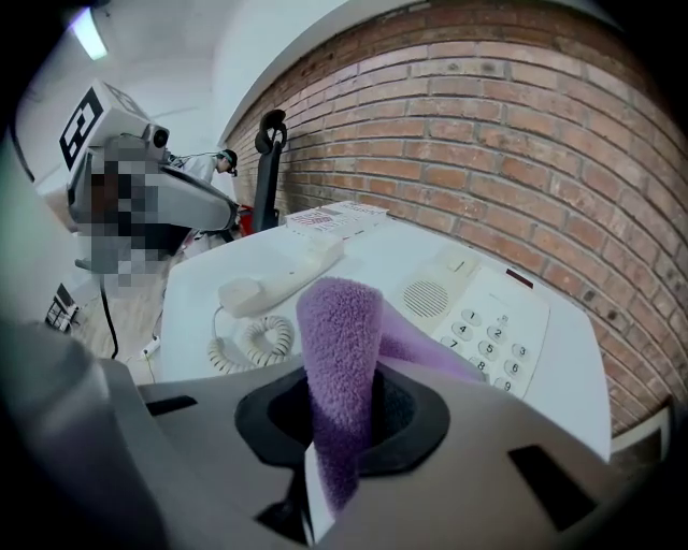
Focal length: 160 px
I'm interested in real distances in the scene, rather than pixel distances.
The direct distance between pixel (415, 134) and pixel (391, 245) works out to 0.319 metres.
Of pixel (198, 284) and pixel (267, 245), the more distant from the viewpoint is pixel (267, 245).
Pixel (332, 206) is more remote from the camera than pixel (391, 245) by 0.133 metres.
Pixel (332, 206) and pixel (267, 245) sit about 0.242 metres from each other.
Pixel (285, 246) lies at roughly 0.343 metres from the camera.
